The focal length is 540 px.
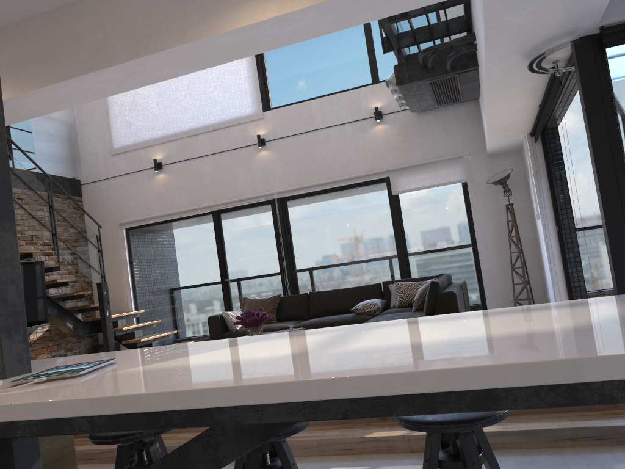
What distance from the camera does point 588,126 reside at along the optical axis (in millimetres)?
3185

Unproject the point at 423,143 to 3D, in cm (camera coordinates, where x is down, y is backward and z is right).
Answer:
(-129, -701, 144)

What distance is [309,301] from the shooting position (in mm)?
6990

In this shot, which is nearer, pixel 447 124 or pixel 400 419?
pixel 400 419

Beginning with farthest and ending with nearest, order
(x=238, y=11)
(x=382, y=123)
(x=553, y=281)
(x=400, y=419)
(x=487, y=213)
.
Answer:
1. (x=382, y=123)
2. (x=487, y=213)
3. (x=553, y=281)
4. (x=238, y=11)
5. (x=400, y=419)

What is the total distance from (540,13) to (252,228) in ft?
18.1

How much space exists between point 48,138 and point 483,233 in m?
6.39

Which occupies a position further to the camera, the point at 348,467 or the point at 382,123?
the point at 382,123

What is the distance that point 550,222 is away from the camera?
5612 millimetres

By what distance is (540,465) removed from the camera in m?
2.67

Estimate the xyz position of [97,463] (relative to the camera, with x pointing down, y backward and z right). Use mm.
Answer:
(1534, -3769, -1498)

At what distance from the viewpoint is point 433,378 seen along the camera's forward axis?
82 cm

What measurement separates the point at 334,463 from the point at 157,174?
6.17m

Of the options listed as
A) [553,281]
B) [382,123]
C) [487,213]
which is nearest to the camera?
[553,281]

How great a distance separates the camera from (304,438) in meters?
3.33

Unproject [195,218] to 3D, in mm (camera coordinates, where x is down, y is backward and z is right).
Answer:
(-367, -8115, -1762)

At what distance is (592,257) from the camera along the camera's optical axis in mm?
7375

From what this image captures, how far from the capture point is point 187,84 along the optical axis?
8110 mm

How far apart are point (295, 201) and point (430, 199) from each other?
188 cm

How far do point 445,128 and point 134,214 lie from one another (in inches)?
189

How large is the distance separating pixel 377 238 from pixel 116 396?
252 inches

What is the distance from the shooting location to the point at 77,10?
3171 millimetres

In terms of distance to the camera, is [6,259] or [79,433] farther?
[6,259]
